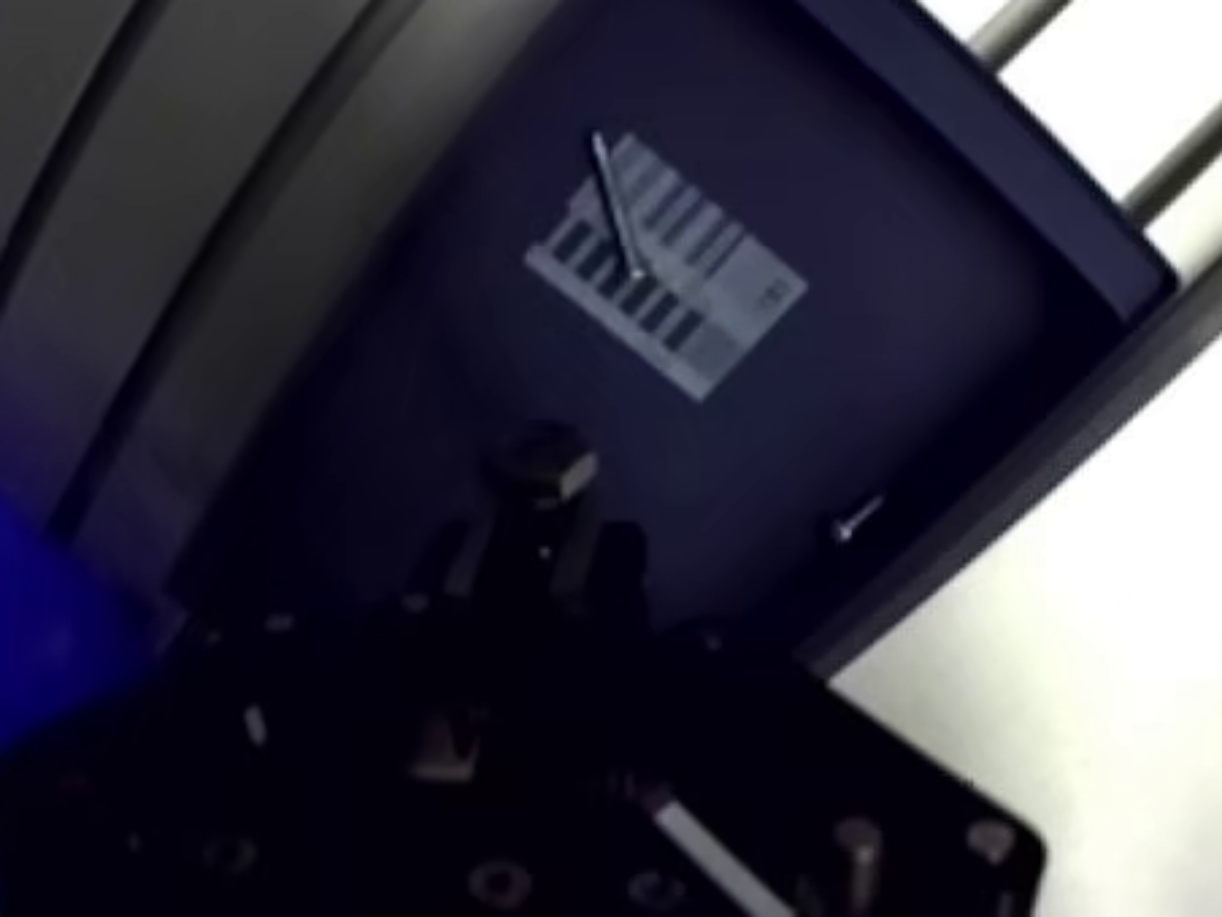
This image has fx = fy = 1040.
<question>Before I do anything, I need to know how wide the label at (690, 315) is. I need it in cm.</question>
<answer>The physical width of the label at (690, 315) comes out to 3.6 cm.</answer>
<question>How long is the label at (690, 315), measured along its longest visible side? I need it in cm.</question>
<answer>Tip to tip, the label at (690, 315) measures about 5.0 cm.</answer>
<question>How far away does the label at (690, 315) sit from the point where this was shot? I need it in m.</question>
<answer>The camera is separated from the label at (690, 315) by 0.221 m.</answer>
